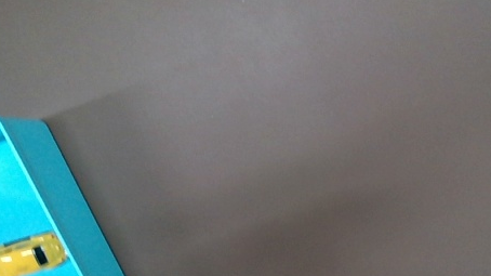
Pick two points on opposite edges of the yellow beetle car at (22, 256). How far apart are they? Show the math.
Actual size: about 4.4 cm
Edge pixels: (17, 240), (27, 273)
Apparent size = sqrt((27 - 17)^2 + (273 - 240)^2) = 34 px
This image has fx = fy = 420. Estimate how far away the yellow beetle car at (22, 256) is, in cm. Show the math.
Distance from the camera = focal length * actual size / apparent size = 420 * 4.4 / 34 = 54.4 cm
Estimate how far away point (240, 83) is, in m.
0.519
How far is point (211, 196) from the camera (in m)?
0.544
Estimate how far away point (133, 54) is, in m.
0.507
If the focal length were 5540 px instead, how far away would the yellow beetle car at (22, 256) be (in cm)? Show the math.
Distance from the camera = focal length * actual size / apparent size = 5540 * 4.4 / 34 = 716.9 cm
